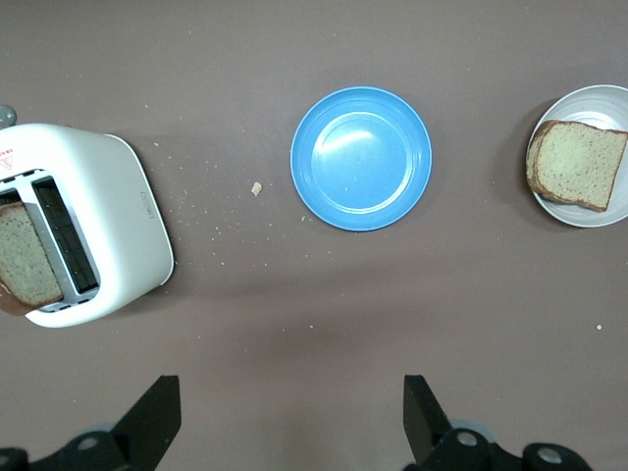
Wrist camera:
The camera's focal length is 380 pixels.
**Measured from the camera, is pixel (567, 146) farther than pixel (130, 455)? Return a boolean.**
true

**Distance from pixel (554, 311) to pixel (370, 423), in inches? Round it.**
13

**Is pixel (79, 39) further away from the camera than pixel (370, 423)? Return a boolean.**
false

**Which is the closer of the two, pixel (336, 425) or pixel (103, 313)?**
pixel (103, 313)

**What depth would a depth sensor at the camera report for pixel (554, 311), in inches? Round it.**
23

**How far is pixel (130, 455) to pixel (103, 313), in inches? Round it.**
14

